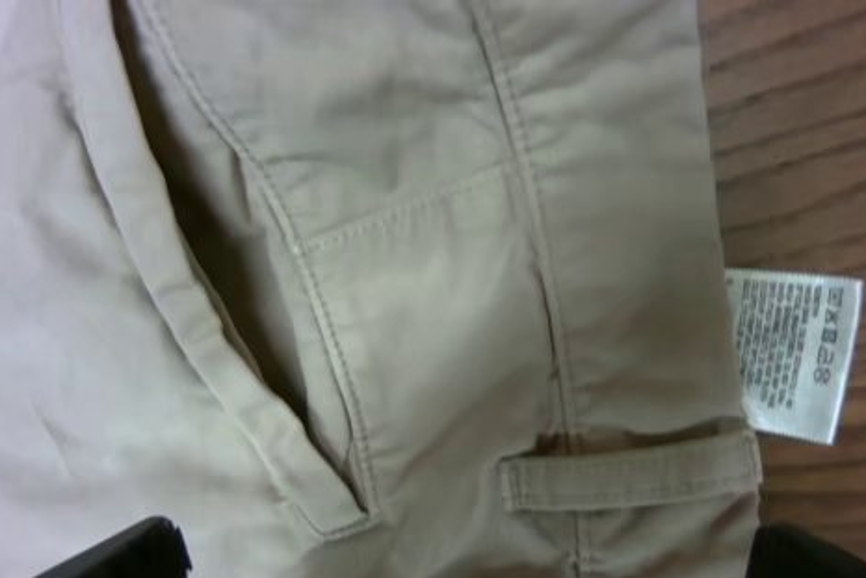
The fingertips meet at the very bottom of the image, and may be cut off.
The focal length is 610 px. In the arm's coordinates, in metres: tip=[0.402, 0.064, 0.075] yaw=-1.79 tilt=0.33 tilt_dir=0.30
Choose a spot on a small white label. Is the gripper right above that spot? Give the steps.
Small white label: pixel (796, 309)
Going straight down, the gripper lands at: (513, 417)
Error right in the picture: about 0.074 m
Error up in the picture: about 0.032 m
Picture right, in the arm's axes = (cos(yaw), sin(yaw)) = (cos(-1.79), sin(-1.79)) = (-0.217, -0.976)
Picture up, in the arm's axes = (-sin(yaw), cos(yaw)) = (0.976, -0.217)
Move = error right * picture right + error up * picture up = 0.074 * (-0.217, -0.976) + 0.032 * (0.976, -0.217) = (0.015, -0.079) m
Target = tip + move = (0.402, 0.064) + (0.015, -0.079) = (0.417, -0.015) m
Length of the move = sqrt(0.015^2 + (-0.079)^2) = 0.080 m
Lined up (within 0.02 m)? 0.080 >= 0.02, so no
